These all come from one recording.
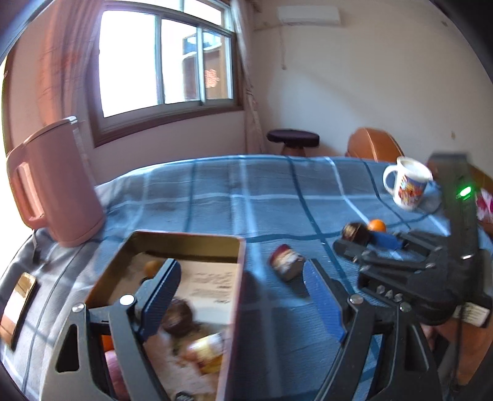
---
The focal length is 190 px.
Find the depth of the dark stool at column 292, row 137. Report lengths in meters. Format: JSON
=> {"answer_m": 1.83}
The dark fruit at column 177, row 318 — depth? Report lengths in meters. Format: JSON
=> {"answer_m": 0.14}
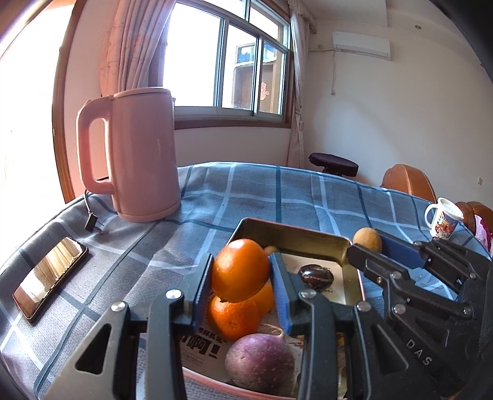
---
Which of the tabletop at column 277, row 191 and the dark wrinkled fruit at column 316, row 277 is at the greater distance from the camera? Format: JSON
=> {"answer": "tabletop"}
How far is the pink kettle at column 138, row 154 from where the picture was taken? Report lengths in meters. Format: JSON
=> {"answer_m": 0.26}
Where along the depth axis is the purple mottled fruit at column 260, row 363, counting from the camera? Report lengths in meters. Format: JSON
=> {"answer_m": 0.09}
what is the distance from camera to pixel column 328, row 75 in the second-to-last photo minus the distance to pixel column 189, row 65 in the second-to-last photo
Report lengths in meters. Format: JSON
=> {"answer_m": 0.38}
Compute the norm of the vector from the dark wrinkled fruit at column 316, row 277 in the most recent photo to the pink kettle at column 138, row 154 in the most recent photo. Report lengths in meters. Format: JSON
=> {"answer_m": 0.31}
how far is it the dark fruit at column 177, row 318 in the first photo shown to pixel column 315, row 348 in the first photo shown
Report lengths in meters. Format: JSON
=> {"answer_m": 0.13}
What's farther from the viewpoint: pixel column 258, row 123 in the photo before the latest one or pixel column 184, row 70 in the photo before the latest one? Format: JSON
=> {"answer": "pixel column 258, row 123 in the photo before the latest one"}
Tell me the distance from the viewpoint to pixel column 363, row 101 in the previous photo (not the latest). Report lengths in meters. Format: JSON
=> {"answer_m": 1.66}
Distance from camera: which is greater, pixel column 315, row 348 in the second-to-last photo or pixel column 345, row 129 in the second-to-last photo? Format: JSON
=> {"answer": "pixel column 345, row 129 in the second-to-last photo"}
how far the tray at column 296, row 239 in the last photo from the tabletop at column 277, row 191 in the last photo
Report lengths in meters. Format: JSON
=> {"answer_m": 0.16}
